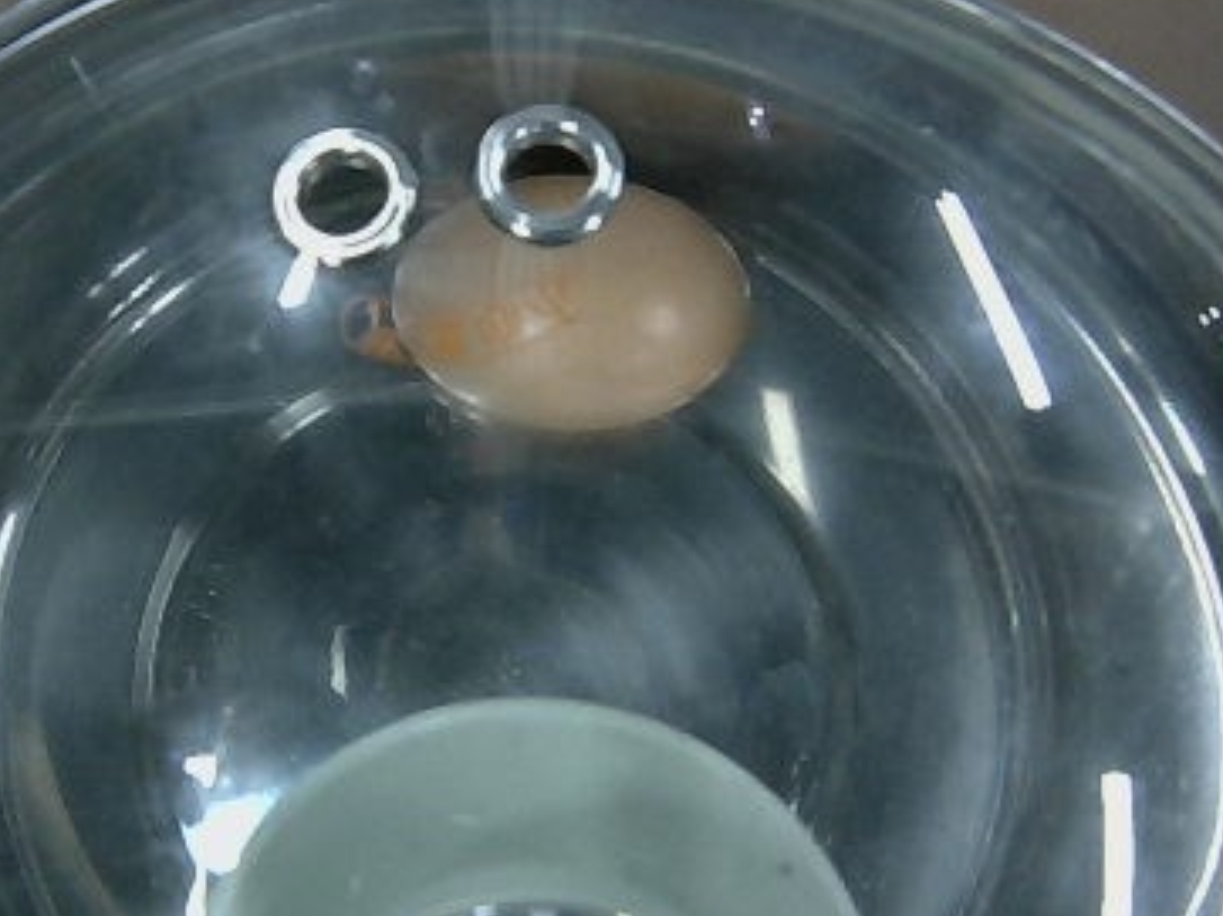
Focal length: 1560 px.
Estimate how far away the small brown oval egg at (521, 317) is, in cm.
25.3
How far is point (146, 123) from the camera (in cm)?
20.6
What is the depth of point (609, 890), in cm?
14.4
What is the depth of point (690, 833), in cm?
15.4
